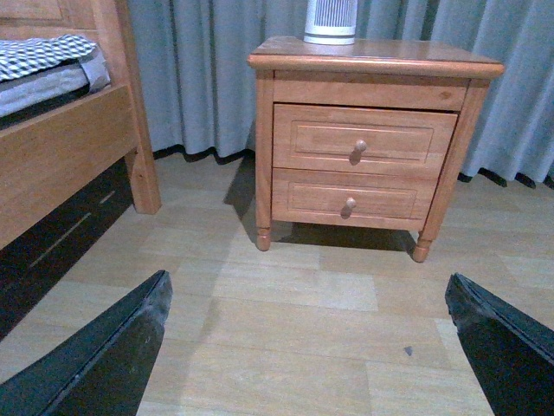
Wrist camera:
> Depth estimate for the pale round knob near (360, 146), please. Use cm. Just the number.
71.8
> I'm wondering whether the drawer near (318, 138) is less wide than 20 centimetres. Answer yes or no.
Yes.
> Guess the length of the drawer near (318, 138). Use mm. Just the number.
362
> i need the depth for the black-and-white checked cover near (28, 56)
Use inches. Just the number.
23.9
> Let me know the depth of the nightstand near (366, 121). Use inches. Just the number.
27.4
